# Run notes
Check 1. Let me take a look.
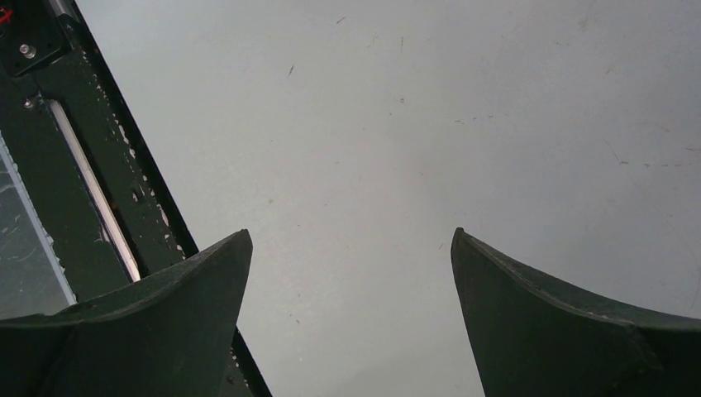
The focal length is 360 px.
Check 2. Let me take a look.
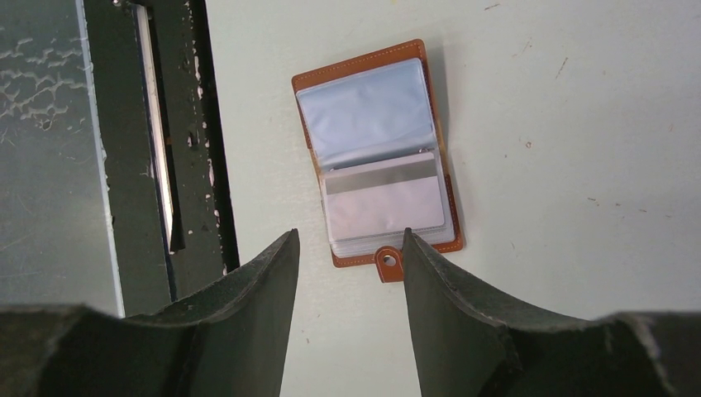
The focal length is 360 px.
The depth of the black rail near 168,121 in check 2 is 33cm.
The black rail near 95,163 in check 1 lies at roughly 37cm from the camera.
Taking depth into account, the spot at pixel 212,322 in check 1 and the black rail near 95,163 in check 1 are 35cm apart.
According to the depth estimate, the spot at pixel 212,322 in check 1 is 11cm from the camera.
